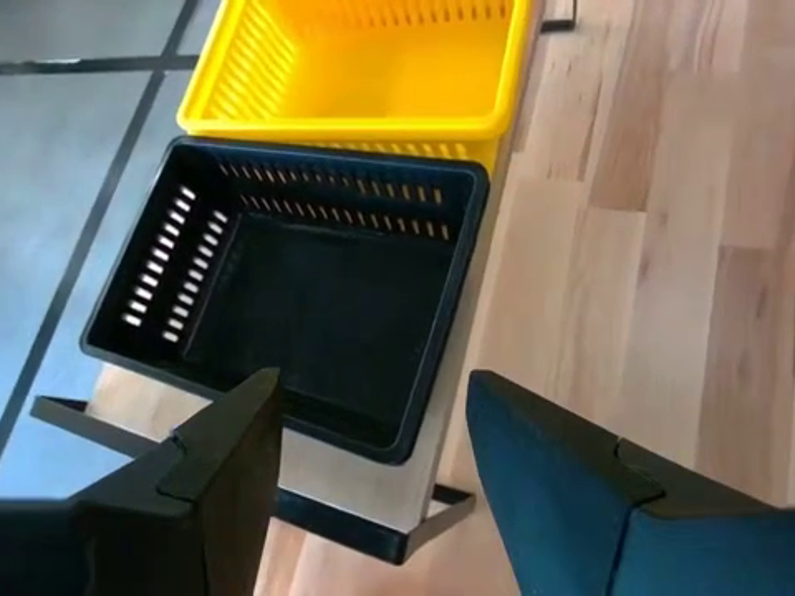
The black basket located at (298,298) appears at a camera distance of 0.259 m.
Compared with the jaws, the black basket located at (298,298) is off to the left.
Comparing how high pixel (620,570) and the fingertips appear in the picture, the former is lower.
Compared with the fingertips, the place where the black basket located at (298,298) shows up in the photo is higher.
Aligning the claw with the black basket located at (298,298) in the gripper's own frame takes 0.029 m left and 0.031 m down.
